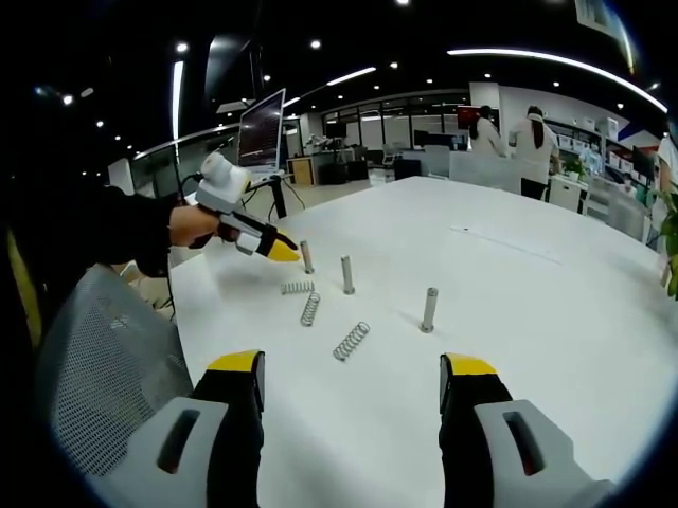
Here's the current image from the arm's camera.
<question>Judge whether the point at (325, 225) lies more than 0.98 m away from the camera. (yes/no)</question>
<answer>No.</answer>
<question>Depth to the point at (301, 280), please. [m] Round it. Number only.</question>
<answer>0.4</answer>
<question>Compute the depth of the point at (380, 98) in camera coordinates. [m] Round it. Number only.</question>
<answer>5.0</answer>
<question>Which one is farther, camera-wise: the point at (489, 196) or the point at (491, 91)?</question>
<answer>point at (491, 91)</answer>
